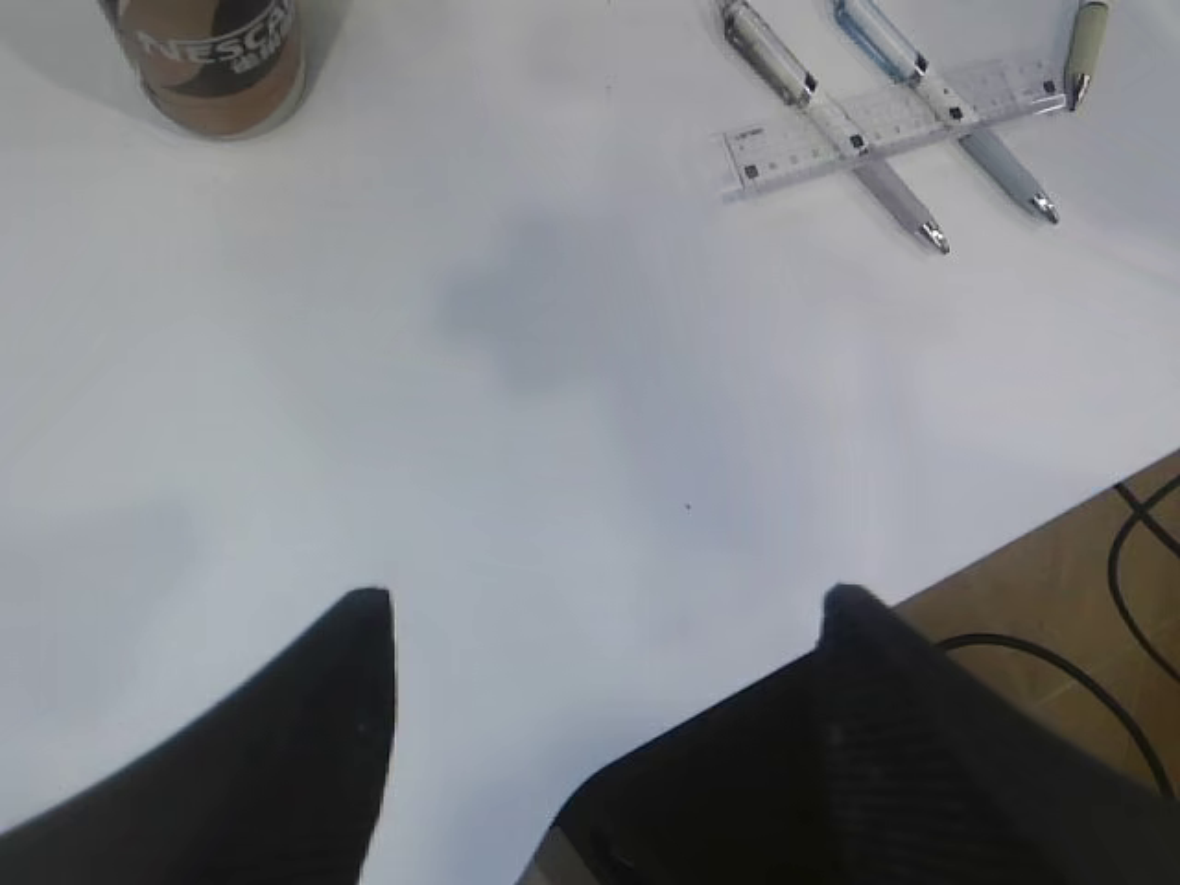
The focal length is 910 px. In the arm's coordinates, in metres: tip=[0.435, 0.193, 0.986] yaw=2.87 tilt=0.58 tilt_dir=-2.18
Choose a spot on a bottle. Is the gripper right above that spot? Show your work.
Bottle: at (218, 63)
Going straight down, the gripper lands at: (471, 600)
Error right in the picture: about -0.087 m
Error up in the picture: about 0.164 m
Picture right, in the arm's axes = (cos(yaw), sin(yaw)) = (cos(2.87), sin(2.87)) = (-0.963, 0.268)
Picture up, in the arm's axes = (-sin(yaw), cos(yaw)) = (-0.268, -0.963)
Move = error right * picture right + error up * picture up = -0.087 * (-0.963, 0.268) + 0.164 * (-0.268, -0.963) = (0.040, -0.181) m
Goal = tip + move = (0.435, 0.193) + (0.040, -0.181) = (0.475, 0.012) m
Distance to move = sqrt(0.040^2 + (-0.181)^2) = 0.185 m
Lined up (within 0.02 m)? 0.185 >= 0.02, so no
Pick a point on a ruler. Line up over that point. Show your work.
Ruler: at (771, 155)
Going straight down, the gripper lands at: (471, 600)
Error right in the picture: about 0.117 m
Error up in the picture: about 0.180 m
Picture right, in the arm's axes = (cos(yaw), sin(yaw)) = (cos(2.87), sin(2.87)) = (-0.963, 0.268)
Picture up, in the arm's axes = (-sin(yaw), cos(yaw)) = (-0.268, -0.963)
Move = error right * picture right + error up * picture up = 0.117 * (-0.963, 0.268) + 0.180 * (-0.268, -0.963) = (-0.161, -0.142) m
Goal = tip + move = (0.435, 0.193) + (-0.161, -0.142) = (0.274, 0.051) m
Distance to move = sqrt((-0.161)^2 + (-0.142)^2) = 0.215 m
Already lined up (within 0.02 m)? 0.215 >= 0.02, so no
